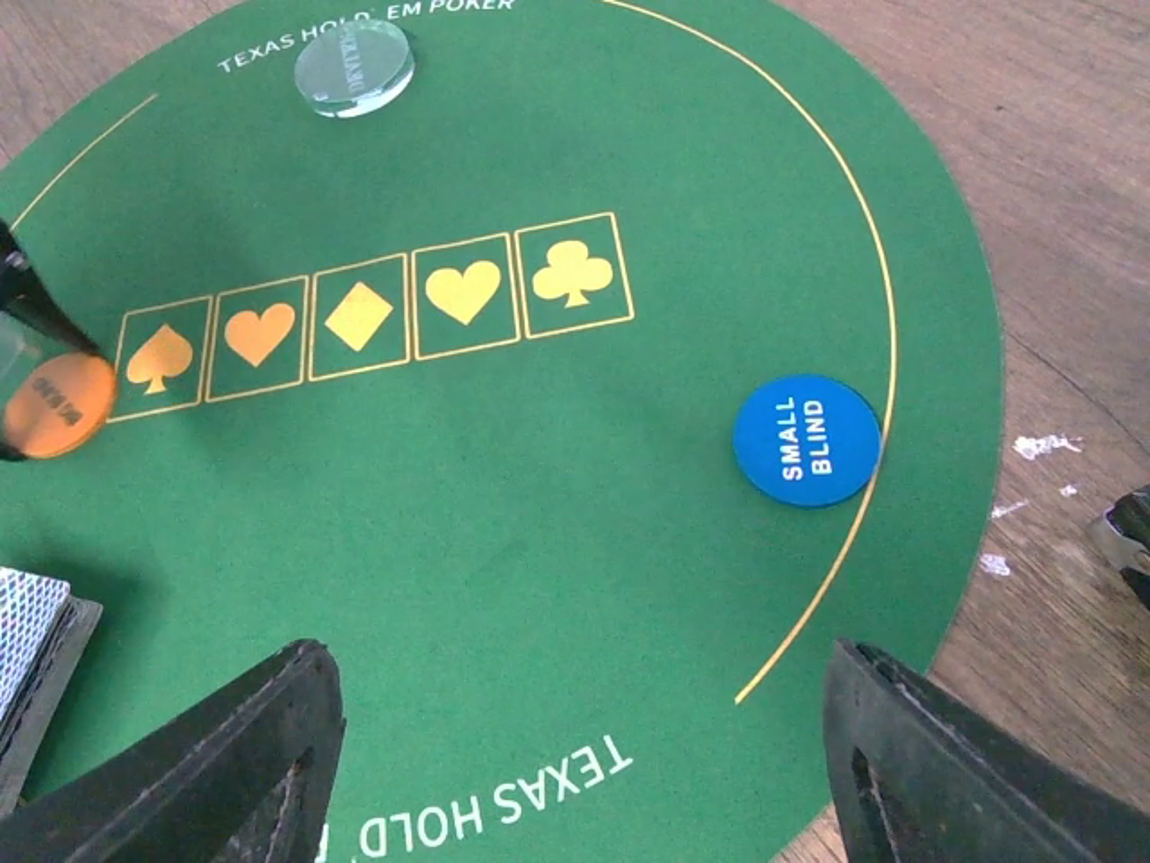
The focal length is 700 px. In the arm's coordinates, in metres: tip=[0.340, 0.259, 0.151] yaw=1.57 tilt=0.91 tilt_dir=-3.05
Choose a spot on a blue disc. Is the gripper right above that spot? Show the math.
Blue disc: pixel (809, 435)
Going straight down, the gripper lands at: (635, 739)
Gap right in the picture ≈ 0.063 m
Gap up in the picture ≈ 0.095 m
Picture right, in the arm's axes = (cos(yaw), sin(yaw)) = (cos(1.57), sin(1.57)) = (0.001, 1.000)
Picture up, in the arm's axes = (-sin(yaw), cos(yaw)) = (-1.000, 0.001)
Move = gap right · picture right + gap up · picture up = 0.063 · (0.001, 1.000) + 0.095 · (-1.000, 0.001) = (-0.095, 0.063) m
Target = tip + move = (0.340, 0.259) + (-0.095, 0.063) = (0.245, 0.322) m
Distance to move = √((-0.095)² + 0.063²) = 0.114 m
Lined up (within 0.02 m)? 0.114 ≥ 0.02, so no
